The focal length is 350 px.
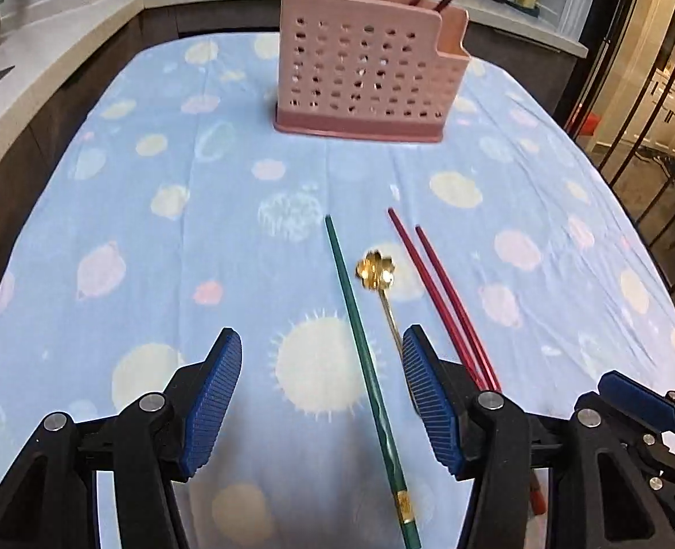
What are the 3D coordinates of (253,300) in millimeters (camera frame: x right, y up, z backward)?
(-54, -18, -225)

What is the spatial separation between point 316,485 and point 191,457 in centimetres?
12.6

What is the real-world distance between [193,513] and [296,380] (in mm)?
101

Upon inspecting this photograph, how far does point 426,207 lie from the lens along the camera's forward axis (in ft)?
0.972

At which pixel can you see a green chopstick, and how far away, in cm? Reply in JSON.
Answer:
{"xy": [365, 367], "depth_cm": 21.0}

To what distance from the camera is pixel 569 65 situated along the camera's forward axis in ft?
2.739

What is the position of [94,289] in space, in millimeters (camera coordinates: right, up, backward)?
(-170, -15, -207)

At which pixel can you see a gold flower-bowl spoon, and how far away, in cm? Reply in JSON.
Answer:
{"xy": [379, 281], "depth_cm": 24.1}

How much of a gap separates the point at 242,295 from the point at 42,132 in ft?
1.329

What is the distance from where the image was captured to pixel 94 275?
0.212 meters

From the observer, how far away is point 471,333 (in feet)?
0.756

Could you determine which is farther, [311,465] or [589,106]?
[589,106]

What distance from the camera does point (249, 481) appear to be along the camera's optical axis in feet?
0.537

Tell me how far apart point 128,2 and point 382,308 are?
78.5 cm

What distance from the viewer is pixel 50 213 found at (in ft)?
0.768

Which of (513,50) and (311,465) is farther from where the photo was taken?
(513,50)

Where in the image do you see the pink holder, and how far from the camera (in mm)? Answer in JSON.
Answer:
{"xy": [365, 74], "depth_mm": 281}

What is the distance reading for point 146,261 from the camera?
0.226 m

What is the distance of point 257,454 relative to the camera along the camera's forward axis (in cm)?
17.3
